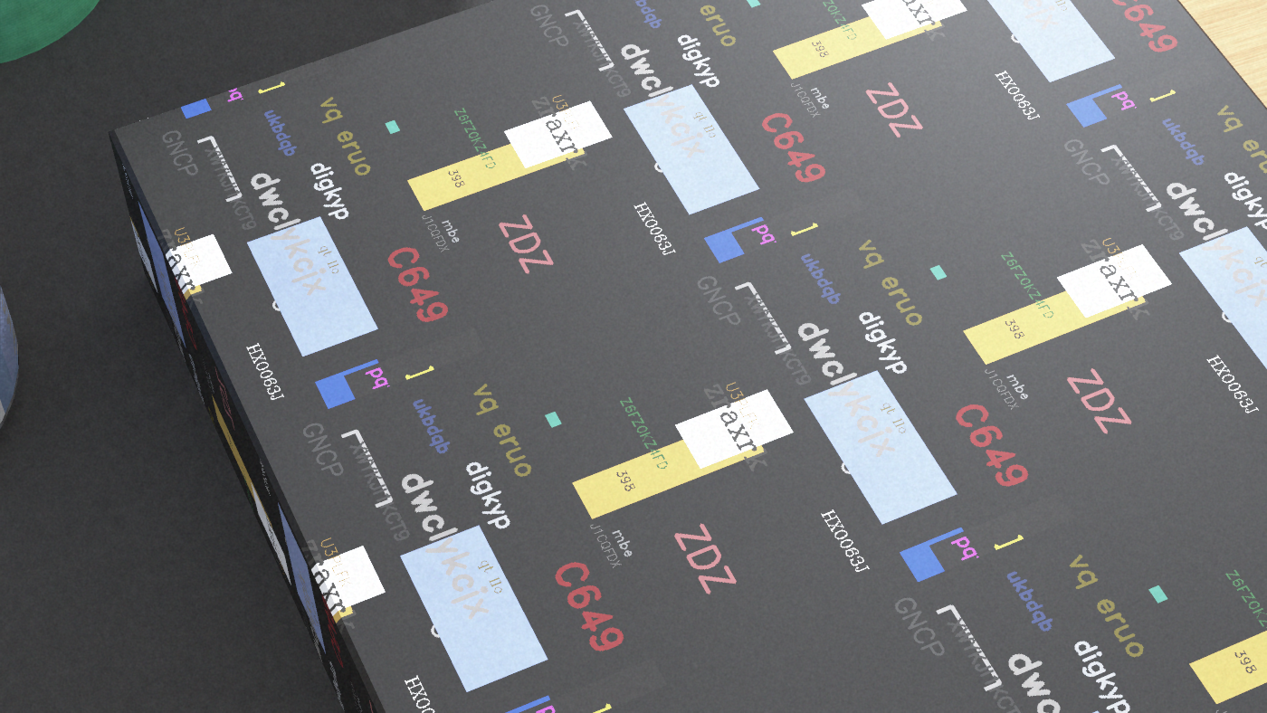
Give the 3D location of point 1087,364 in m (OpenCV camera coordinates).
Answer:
(0.060, 0.001, 0.364)

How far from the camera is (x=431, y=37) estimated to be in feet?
1.32

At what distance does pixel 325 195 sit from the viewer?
1.263 feet

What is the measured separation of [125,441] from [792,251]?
0.10 meters

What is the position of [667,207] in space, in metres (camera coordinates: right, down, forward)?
(0.005, -0.021, 0.382)

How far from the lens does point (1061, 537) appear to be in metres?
0.35

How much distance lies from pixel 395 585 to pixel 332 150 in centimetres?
7.4

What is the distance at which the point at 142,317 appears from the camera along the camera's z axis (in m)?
0.42

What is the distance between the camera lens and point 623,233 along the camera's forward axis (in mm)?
380

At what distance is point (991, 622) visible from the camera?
0.34 m

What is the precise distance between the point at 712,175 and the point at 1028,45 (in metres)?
0.05

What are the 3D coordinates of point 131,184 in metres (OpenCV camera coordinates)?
(-0.070, -0.024, 0.389)

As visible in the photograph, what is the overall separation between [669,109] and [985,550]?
0.09 meters

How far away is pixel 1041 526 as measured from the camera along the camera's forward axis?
349 mm

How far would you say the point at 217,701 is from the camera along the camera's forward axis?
37.5cm

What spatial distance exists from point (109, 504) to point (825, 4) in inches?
4.96

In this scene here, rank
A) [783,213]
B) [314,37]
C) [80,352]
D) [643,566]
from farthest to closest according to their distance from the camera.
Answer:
[314,37]
[80,352]
[783,213]
[643,566]

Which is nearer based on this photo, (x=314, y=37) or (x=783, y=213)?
(x=783, y=213)

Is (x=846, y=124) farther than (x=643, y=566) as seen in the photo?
Yes

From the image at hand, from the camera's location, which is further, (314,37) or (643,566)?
(314,37)

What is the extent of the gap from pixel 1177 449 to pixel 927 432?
1.26 inches

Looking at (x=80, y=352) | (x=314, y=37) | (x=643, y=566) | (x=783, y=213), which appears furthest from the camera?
(x=314, y=37)

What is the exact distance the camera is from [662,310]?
0.37 metres
